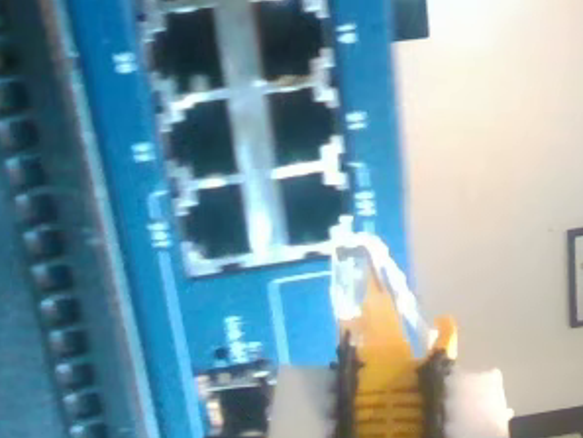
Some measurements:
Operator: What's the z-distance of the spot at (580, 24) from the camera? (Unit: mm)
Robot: Around 3949 mm.
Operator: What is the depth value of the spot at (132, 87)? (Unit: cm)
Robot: The depth is 16.8 cm.
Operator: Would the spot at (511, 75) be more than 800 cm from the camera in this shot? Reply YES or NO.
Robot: NO.
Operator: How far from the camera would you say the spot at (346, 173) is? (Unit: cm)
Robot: 17.9 cm, roughly.
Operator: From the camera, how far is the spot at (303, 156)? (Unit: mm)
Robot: It's roughly 177 mm from the lens.
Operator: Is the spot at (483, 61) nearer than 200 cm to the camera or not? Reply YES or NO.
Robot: NO.
